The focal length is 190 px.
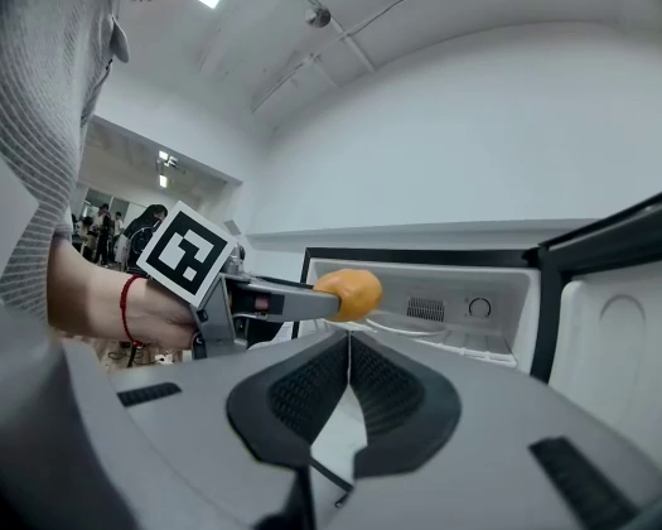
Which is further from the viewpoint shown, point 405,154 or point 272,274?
point 272,274

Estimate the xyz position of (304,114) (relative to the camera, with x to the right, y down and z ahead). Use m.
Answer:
(-0.359, -1.837, 1.917)

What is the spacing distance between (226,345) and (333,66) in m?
2.262

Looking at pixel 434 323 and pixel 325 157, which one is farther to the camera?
pixel 325 157

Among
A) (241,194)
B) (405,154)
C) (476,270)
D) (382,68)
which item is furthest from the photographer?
(241,194)

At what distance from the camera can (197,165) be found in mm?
1780

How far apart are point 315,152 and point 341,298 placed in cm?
174.1

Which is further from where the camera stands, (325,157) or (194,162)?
(194,162)

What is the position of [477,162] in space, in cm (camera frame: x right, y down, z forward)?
(67.1, -45.7, 65.2)

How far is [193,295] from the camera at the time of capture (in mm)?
135

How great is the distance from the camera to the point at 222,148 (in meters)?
1.828

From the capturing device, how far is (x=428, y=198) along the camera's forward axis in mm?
825

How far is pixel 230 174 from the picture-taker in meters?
1.961

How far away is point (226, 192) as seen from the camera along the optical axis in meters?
2.472

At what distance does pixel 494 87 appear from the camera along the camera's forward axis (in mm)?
544

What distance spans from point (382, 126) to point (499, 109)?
0.750m

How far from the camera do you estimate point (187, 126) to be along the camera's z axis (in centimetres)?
147.7

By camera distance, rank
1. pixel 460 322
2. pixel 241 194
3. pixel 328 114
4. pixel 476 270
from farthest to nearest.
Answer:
pixel 241 194 > pixel 328 114 > pixel 460 322 > pixel 476 270

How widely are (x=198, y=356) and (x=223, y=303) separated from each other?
2.58 inches

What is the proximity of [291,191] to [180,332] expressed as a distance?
5.787 ft

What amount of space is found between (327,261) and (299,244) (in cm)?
125.8

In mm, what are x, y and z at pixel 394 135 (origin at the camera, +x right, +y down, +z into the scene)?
(397, -819, 1007)

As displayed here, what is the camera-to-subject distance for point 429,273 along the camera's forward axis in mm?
242
